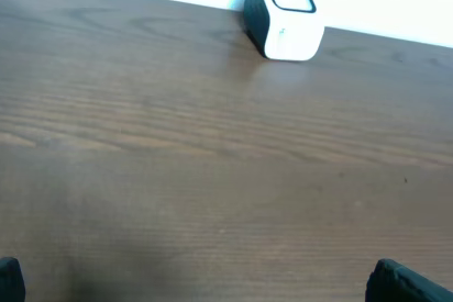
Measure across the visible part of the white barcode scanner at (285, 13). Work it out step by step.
Real size ≈ 9.7 cm
Endpoints: (247, 29), (314, 2)
Size in pixels = √((314 - 247)² + (29 - 2)²) = 72 px
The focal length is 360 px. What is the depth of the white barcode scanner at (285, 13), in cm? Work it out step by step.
Distance from the camera = focal length · real size / size in pixels = 360 · 9.7 / 72 = 48.5 cm
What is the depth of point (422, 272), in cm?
29.5
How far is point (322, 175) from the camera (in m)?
0.355
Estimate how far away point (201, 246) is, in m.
0.268
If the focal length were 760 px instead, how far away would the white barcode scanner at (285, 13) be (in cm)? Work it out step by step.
Distance from the camera = focal length · real size / size in pixels = 760 · 9.7 / 72 = 102.4 cm
